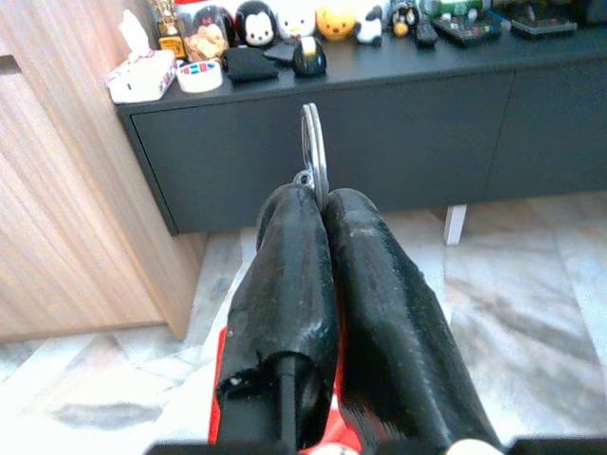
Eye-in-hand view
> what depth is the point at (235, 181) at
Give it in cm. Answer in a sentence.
The point at (235, 181) lies at roughly 90.1 cm from the camera.
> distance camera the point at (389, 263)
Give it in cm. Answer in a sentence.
The distance from the camera to the point at (389, 263) is 6.3 cm.
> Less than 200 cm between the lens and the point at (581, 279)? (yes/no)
yes
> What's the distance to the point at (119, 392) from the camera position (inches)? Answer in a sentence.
The point at (119, 392) is at a depth of 36.0 in.
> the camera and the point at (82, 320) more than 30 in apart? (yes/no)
yes
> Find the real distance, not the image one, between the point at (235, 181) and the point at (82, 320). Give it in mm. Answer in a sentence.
The real-world distance between the point at (235, 181) and the point at (82, 320) is approximately 518 mm.
